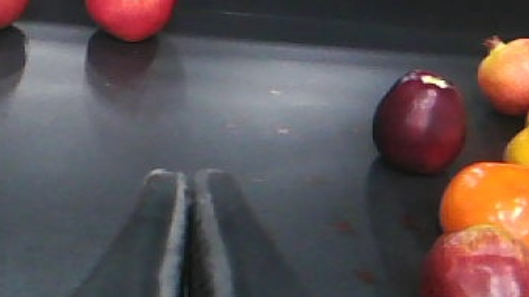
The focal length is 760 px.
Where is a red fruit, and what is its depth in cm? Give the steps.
Position in the image: (522, 68)
Opposite edges: (518, 115), (521, 39)
Apparent size = √((521 − 518)² + (115 − 39)²) = 76 px
Physical size ≈ 7.6 cm
Distance = focal length × physical size ÷ apparent size = 760 × 7.6 ÷ 76 = 76.0 cm
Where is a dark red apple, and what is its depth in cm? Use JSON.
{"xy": [488, 286], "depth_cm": 44.5}
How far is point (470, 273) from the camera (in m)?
0.45
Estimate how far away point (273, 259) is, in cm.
9.0
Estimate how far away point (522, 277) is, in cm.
44.6
